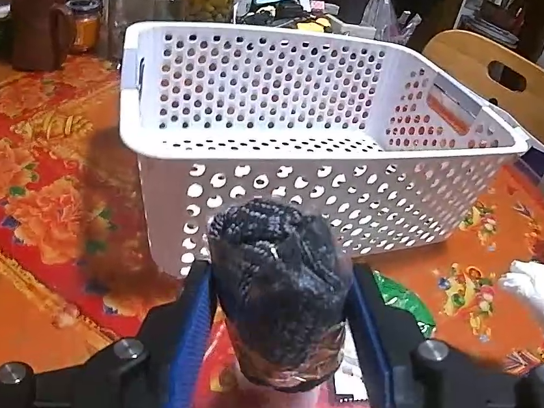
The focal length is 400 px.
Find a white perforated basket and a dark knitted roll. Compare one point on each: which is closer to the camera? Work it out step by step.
White perforated basket: pixel (354, 131), depth: about 47.3 cm
Dark knitted roll: pixel (281, 272), depth: about 10.4 cm
Depths: 10.4 < 47.3
Answer: dark knitted roll
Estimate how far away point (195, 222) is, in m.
0.224
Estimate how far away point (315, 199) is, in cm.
23.4
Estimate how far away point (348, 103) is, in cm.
45.1
